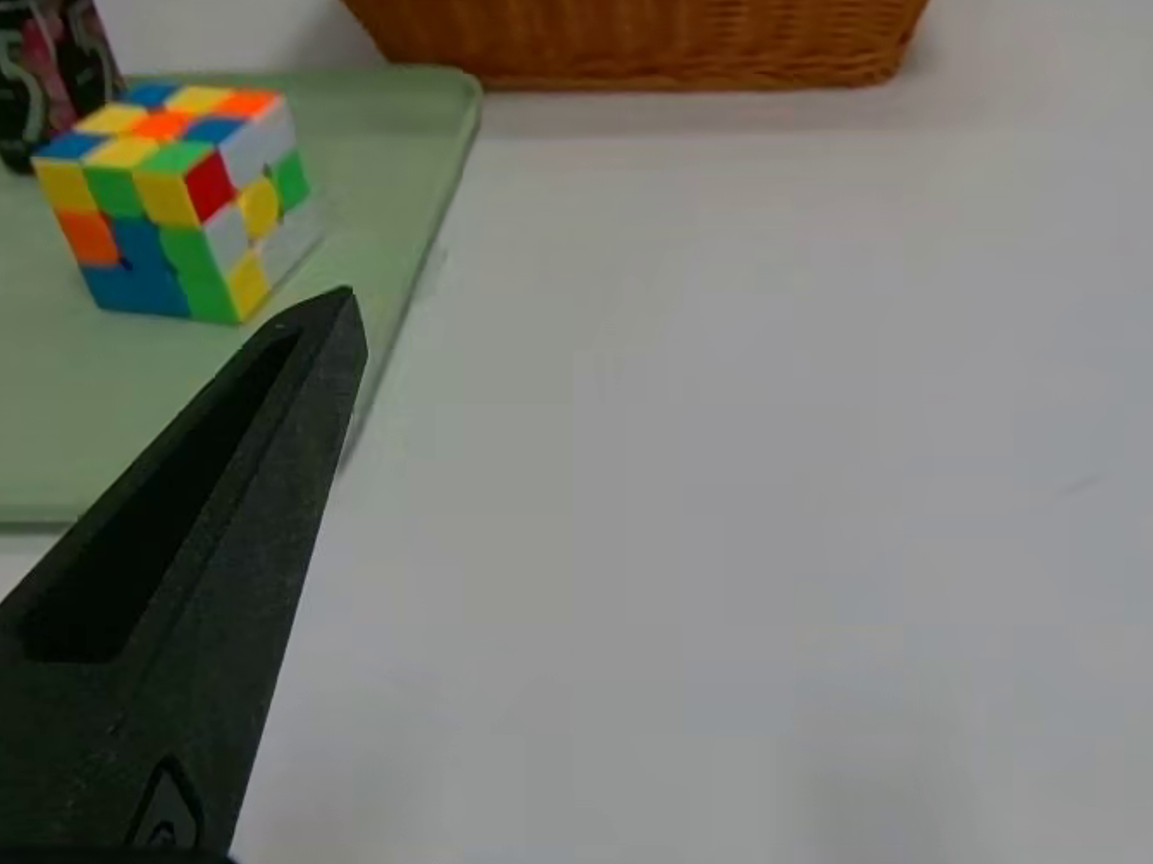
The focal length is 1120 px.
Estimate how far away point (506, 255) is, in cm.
37.9
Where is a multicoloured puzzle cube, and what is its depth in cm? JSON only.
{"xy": [174, 176], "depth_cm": 32.0}
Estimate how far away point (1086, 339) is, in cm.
33.4
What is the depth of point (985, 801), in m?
0.221
